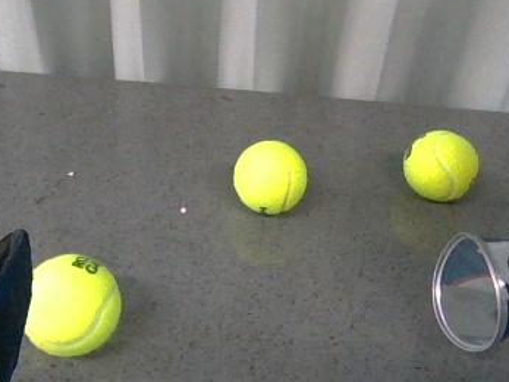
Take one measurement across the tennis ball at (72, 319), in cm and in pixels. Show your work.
Actual size ≈ 6.5 cm
Opposite edges: (67, 356), (82, 255)
Size in the image = √((82 − 67)² + (356 − 255)²) = 102 px
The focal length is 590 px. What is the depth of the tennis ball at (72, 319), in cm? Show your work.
Depth = focal length × actual size ÷ size in the image = 590 × 6.5 ÷ 102 = 37.6 cm
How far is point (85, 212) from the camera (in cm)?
53.4
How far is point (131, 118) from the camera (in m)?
0.685
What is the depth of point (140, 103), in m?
0.715
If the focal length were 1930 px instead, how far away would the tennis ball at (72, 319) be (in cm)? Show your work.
Depth = focal length × actual size ÷ size in the image = 1930 × 6.5 ÷ 102 = 123.0 cm
